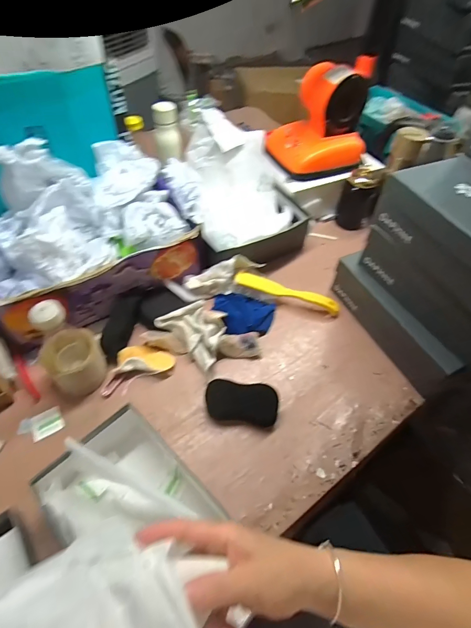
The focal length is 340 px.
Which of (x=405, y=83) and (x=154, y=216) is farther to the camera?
(x=405, y=83)

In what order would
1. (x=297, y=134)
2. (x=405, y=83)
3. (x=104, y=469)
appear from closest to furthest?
1. (x=104, y=469)
2. (x=297, y=134)
3. (x=405, y=83)

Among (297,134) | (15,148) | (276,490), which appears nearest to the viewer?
(276,490)

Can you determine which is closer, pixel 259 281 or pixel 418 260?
pixel 418 260

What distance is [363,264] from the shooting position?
682 mm

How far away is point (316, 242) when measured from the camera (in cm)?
87.5

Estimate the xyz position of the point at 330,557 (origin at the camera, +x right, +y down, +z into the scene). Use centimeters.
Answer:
(8.5, 21.8, 30.8)

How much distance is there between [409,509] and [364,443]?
1.931 ft

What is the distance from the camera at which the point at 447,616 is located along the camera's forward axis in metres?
0.273

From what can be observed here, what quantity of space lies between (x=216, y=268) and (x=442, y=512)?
0.849 m

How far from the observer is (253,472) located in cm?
54.5

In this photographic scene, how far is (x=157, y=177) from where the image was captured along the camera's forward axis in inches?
29.62

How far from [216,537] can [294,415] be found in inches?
12.84

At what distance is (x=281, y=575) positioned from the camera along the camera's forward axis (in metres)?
0.280

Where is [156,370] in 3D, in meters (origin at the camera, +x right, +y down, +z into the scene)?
(-0.141, 0.102, 0.616)

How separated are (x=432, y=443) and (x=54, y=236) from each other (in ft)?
3.224

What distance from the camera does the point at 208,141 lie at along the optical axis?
0.841 meters

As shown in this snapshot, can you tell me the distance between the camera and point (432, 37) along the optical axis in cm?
105.0

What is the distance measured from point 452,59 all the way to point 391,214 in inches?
31.97

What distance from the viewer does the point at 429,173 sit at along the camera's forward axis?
21.05 inches

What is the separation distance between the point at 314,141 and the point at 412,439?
0.801 metres

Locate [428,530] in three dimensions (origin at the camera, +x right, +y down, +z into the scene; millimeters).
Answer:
(520, 582, 926)

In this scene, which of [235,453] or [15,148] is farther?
[15,148]
